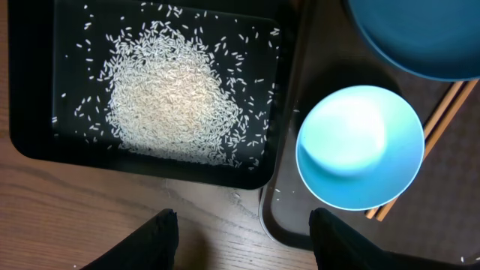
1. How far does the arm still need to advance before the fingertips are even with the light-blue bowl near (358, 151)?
16.7 cm
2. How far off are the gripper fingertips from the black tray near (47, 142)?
28.7 cm
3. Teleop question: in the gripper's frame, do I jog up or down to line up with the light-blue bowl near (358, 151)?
down
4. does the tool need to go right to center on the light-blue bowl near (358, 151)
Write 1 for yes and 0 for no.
1
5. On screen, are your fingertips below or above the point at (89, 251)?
above
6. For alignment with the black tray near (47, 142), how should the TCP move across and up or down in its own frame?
left 22.2 cm; down 5.7 cm
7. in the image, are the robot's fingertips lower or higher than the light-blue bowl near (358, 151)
lower
